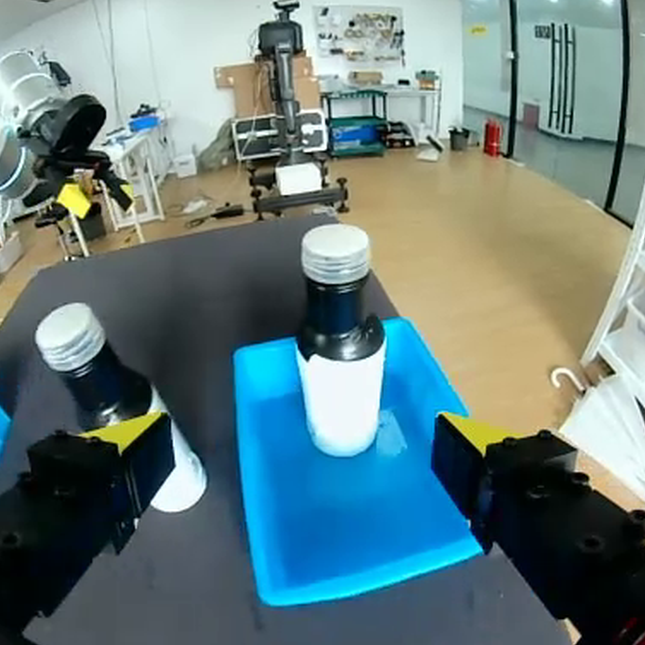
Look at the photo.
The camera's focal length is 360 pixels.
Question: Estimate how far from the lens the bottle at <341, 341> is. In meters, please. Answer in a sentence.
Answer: From the viewpoint of this photo, the bottle at <341, 341> is 0.224 m away.

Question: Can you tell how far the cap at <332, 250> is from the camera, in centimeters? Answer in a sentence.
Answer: In this image, the depth of the cap at <332, 250> is roughly 19.9 cm.

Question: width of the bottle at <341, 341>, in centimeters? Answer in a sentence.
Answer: Side to side, the width of the bottle at <341, 341> is about 5.7 cm.

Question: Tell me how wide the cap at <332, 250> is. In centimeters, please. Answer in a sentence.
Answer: The breadth of the cap at <332, 250> is about 3.7 cm.

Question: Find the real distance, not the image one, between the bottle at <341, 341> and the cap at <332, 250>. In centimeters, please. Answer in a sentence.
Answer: The direct distance between the bottle at <341, 341> and the cap at <332, 250> works out to 5.9 cm.

